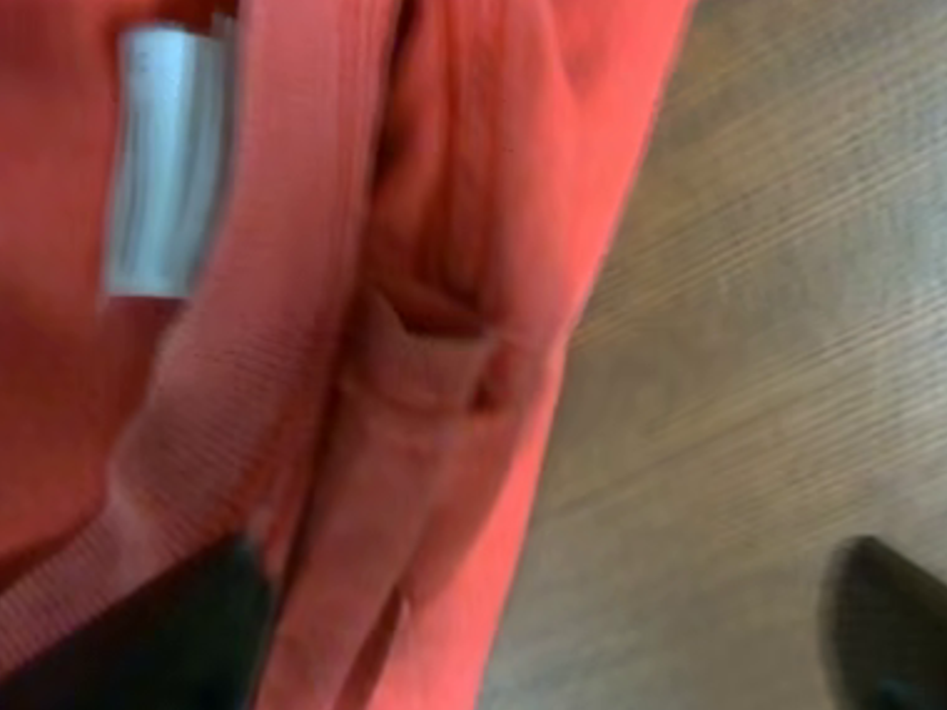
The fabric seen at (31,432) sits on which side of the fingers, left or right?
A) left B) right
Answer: A) left
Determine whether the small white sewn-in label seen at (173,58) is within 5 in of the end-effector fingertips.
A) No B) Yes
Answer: B) Yes
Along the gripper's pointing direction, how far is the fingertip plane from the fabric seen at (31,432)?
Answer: 19 mm
